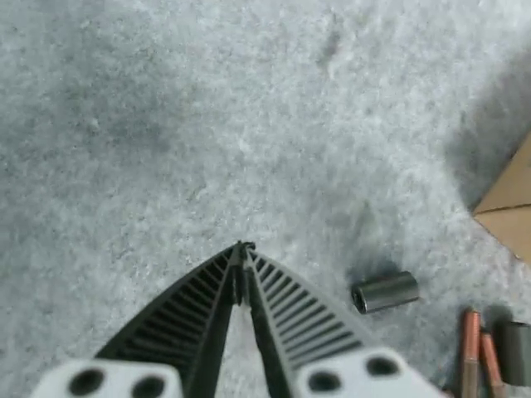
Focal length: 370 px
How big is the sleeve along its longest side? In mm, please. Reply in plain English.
Approximately 35 mm.
